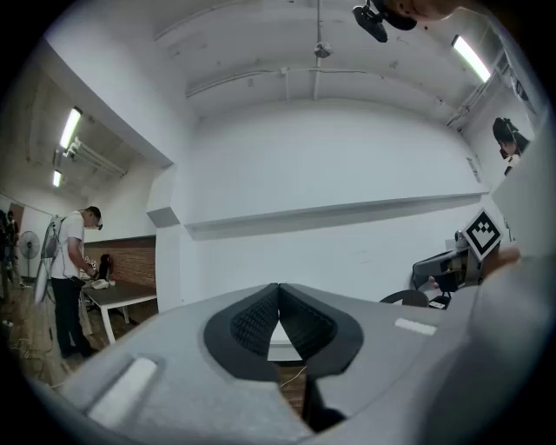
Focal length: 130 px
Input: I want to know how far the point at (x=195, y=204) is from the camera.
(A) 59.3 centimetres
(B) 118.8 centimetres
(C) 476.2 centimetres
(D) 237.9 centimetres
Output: (B) 118.8 centimetres
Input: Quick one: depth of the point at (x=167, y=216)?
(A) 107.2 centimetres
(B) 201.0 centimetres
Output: (A) 107.2 centimetres
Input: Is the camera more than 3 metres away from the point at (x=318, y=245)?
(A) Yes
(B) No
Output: (B) No
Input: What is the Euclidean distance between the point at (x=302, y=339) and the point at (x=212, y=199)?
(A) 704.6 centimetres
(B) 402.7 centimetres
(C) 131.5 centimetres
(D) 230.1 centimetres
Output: (C) 131.5 centimetres
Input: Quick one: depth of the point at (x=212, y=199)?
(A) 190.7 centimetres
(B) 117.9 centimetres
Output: (B) 117.9 centimetres
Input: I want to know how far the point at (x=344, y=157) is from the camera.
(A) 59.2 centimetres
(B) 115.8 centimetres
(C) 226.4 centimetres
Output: (B) 115.8 centimetres
